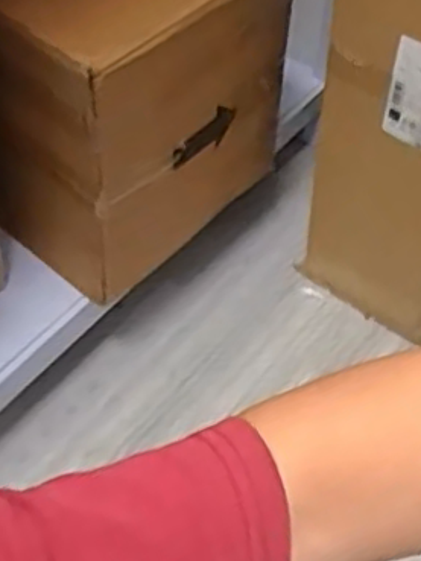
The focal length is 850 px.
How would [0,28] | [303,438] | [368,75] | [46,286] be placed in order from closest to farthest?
[303,438]
[0,28]
[368,75]
[46,286]

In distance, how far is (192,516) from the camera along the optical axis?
0.291 meters

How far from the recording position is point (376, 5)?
845mm

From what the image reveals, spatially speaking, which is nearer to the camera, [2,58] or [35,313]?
[2,58]

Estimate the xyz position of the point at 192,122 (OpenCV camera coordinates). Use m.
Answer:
(-0.019, -0.164, 0.870)

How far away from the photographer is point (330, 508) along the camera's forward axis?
0.313 meters

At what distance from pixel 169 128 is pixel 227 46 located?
0.337 feet

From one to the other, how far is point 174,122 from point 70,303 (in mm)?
270

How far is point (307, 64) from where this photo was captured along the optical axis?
1.223 metres

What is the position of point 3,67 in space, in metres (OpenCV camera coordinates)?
(-0.186, -0.191, 0.744)

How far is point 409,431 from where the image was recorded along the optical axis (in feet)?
1.021

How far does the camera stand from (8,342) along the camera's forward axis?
0.976 meters

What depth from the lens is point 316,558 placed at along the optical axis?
1.069ft

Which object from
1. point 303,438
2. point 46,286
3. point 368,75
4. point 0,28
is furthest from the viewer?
point 46,286

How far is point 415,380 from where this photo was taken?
322 millimetres

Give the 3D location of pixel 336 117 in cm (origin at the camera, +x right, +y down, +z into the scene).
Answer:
(15.4, -19.8, 102.4)

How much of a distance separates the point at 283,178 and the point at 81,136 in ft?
1.952

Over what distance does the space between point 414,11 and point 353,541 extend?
628 mm

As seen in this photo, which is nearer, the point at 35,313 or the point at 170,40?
the point at 170,40

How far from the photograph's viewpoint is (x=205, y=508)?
0.293 meters

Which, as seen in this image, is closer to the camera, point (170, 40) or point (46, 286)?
point (170, 40)

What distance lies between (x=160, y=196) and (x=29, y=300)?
0.667ft

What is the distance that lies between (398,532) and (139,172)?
1.898 feet
